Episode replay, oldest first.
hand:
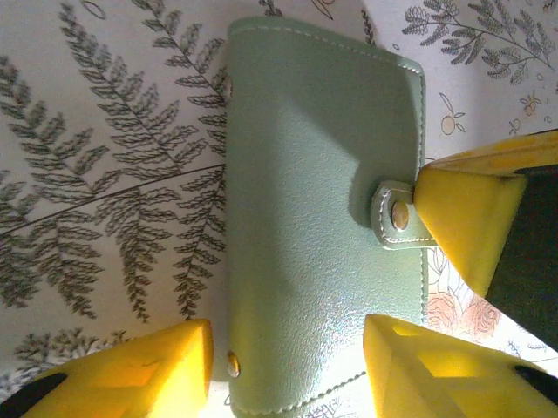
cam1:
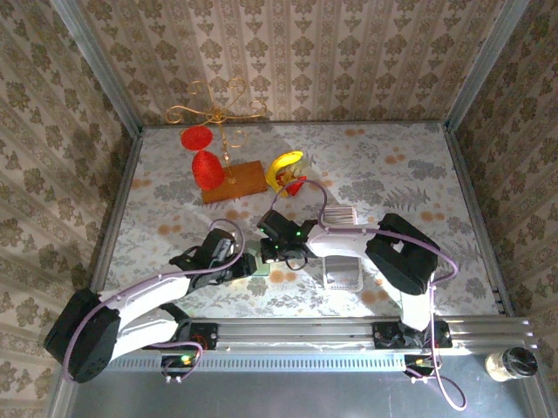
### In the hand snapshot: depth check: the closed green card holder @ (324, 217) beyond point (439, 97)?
No.

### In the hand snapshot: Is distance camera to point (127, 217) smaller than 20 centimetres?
Yes.

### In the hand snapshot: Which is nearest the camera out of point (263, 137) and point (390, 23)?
Point (263, 137).

